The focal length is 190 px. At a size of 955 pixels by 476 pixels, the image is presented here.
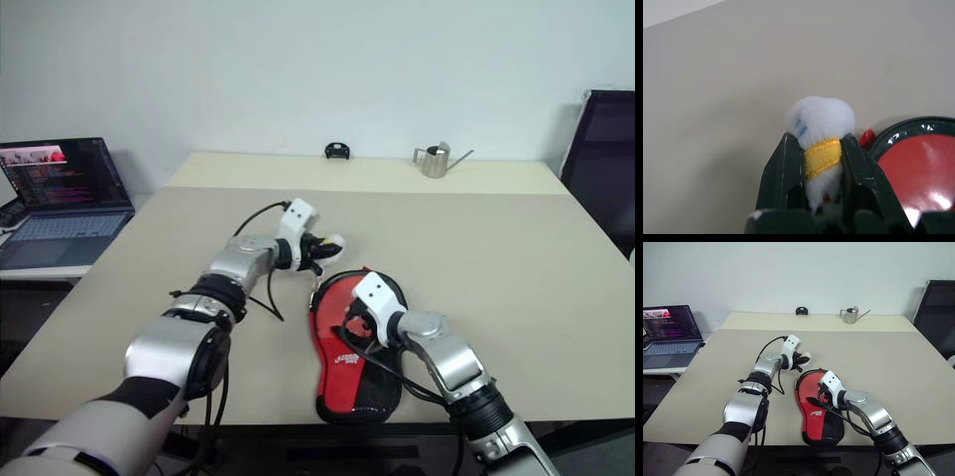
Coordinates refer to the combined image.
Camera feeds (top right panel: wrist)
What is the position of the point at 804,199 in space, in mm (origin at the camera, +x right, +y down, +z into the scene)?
(2, 26, 61)

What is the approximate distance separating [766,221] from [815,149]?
0.101ft

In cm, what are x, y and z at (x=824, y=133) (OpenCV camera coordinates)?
(1.0, 0.6, 7.4)

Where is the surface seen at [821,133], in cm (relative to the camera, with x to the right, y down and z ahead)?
(0.9, 0.6, 7.4)

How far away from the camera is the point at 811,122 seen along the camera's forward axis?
0.077m

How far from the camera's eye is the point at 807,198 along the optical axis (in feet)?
0.223

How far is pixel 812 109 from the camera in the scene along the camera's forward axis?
81mm

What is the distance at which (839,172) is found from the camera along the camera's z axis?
0.069 metres

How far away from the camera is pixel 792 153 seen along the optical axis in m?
0.069

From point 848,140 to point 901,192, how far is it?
0.109 meters

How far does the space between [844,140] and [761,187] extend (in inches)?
1.39

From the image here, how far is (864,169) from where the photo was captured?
0.063 metres

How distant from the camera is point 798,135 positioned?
7.7 cm

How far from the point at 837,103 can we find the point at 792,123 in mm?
21

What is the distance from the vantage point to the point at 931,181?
0.156m

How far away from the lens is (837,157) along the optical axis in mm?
70

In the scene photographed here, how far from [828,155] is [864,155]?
13 millimetres
